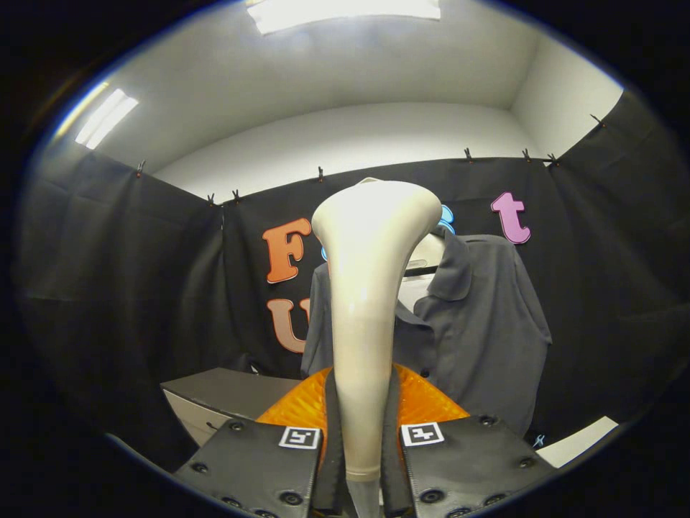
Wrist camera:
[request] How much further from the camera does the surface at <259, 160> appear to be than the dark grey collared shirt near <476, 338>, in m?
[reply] 1.478 m
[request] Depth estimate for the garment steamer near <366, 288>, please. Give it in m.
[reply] 0.115 m
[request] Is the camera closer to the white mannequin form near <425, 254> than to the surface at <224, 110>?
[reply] yes
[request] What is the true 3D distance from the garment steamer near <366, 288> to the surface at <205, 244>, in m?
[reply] 1.245 m
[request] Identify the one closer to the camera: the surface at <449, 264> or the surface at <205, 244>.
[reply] the surface at <449, 264>
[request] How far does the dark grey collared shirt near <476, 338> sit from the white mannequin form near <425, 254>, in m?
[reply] 0.191 m
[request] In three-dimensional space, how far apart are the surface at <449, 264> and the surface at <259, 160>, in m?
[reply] 2.004 m
